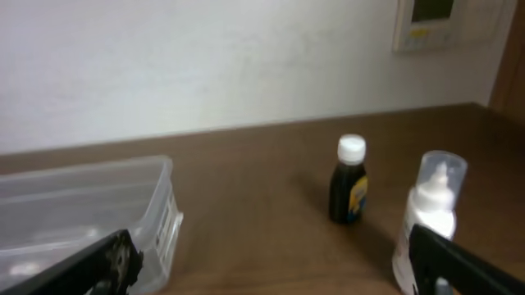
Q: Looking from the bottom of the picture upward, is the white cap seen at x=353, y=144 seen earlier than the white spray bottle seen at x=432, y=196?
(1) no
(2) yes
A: 1
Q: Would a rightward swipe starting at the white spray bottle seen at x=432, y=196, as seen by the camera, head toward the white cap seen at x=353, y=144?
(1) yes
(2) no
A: 2
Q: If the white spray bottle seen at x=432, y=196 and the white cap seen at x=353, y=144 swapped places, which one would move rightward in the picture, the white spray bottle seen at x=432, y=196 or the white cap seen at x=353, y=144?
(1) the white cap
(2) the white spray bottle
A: 1
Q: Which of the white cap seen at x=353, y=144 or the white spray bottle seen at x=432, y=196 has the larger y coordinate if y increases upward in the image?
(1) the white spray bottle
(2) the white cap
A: 2
